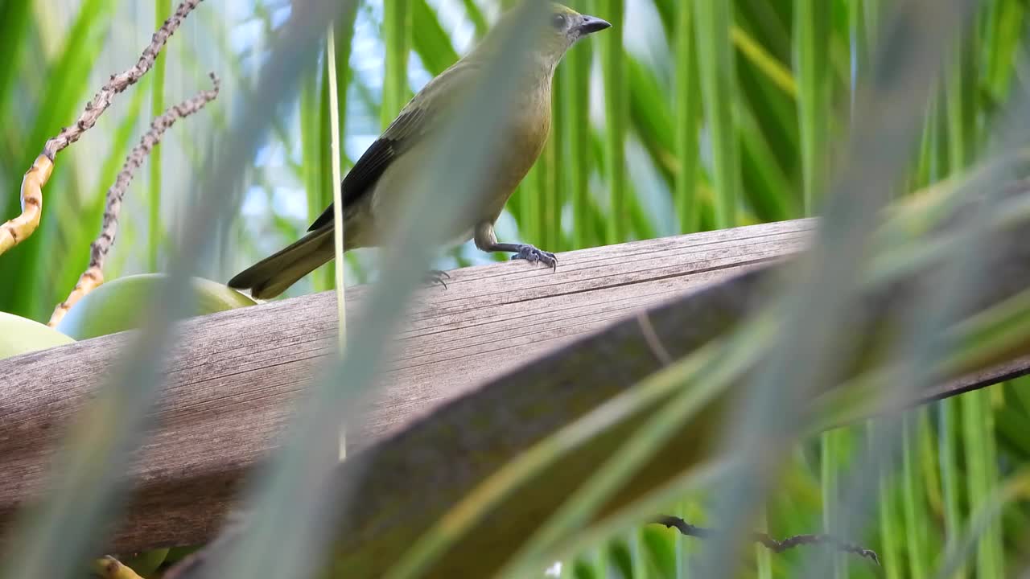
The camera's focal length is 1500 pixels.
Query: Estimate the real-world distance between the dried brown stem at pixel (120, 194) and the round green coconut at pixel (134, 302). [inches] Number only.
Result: 2.1
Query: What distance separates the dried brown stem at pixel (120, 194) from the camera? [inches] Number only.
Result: 24.0
